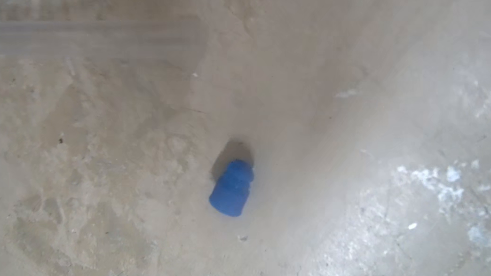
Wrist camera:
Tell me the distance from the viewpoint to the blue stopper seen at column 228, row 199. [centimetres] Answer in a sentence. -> Looking through the camera, the blue stopper seen at column 228, row 199 is about 13.6 cm away.
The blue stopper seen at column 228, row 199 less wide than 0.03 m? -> Yes.
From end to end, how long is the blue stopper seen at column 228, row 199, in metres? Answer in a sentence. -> The longest visible dimension of the blue stopper seen at column 228, row 199 is 0.023 m.
